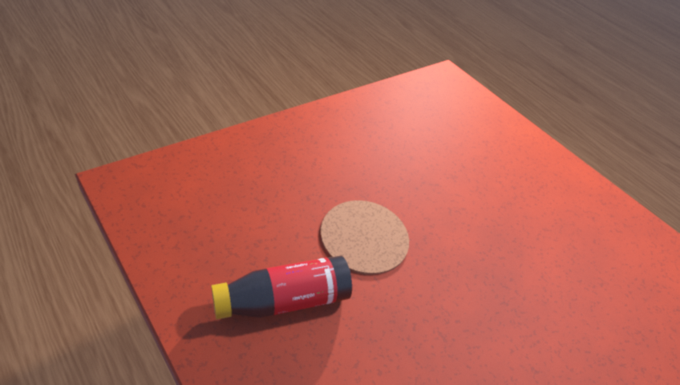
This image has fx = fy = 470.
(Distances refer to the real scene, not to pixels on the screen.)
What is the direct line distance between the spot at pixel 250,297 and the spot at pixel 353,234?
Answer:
14.8 centimeters
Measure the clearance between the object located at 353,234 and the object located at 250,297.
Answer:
1.3 centimeters
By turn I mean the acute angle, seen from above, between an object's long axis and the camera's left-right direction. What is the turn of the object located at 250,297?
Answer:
18°
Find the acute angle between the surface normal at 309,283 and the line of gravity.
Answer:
28°
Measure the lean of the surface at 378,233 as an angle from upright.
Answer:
90°
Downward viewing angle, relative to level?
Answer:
47°
